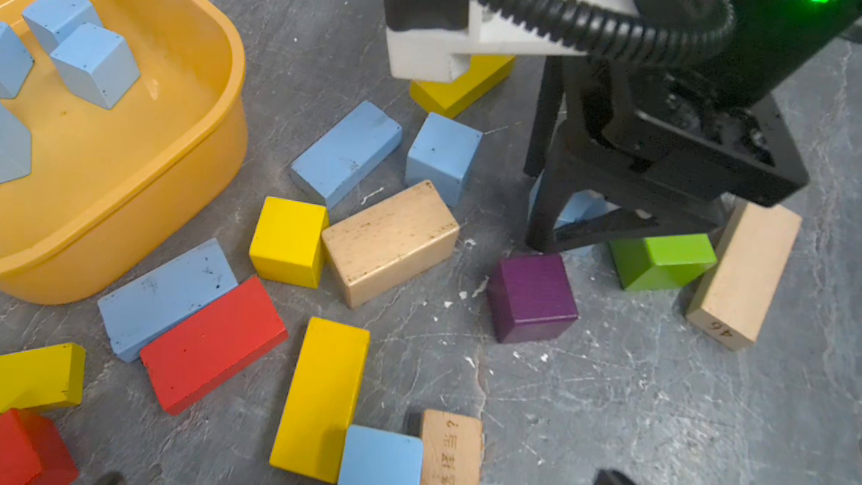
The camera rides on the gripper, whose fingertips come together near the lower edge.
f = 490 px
> Must the end effector translate rightward to align with the yellow tub at pixel 186,156?
(A) Yes
(B) No
B
> In the wrist camera, up or down from the end effector centerline, how far is the yellow tub at pixel 186,156?
up by 7 mm
> What's the forward offset of the yellow tub at pixel 186,156 from the fingertips along the tool axis?
(A) 141 mm
(B) 493 mm
(C) 923 mm
(D) 263 mm
A
